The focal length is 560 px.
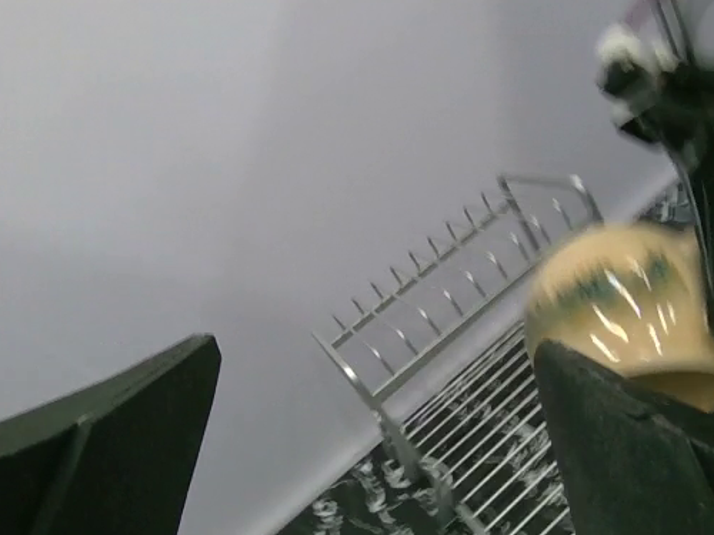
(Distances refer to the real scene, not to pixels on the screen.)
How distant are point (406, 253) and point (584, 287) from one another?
0.546 metres

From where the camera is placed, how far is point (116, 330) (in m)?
0.682

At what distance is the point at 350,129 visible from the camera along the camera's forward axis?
73.0 cm

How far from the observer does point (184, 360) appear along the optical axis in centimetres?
12.6

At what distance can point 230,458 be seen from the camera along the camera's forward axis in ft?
2.492

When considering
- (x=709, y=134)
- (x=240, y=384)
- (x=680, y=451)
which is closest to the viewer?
(x=680, y=451)

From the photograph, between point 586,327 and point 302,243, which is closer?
point 586,327

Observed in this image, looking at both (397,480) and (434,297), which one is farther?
(434,297)

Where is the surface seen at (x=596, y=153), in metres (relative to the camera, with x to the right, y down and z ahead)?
(0.379, -0.181, 0.866)

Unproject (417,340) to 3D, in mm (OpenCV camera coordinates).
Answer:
(90, 108, 818)

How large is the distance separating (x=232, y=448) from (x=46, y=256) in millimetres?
337

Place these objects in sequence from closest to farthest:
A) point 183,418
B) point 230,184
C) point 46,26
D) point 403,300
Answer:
point 183,418
point 46,26
point 230,184
point 403,300

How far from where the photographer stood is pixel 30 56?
23.23 inches

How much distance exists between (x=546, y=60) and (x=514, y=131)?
4.49 inches

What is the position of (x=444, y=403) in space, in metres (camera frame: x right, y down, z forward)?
(0.123, 0.189, 0.768)

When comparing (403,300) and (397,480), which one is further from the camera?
(403,300)

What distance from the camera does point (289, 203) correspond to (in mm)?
722

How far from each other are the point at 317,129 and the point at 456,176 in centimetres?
21.2

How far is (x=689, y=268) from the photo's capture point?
0.231 metres

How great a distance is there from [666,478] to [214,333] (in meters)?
0.683

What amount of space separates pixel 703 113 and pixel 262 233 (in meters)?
0.557

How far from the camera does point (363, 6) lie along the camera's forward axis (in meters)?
0.703

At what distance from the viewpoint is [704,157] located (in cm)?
23.1
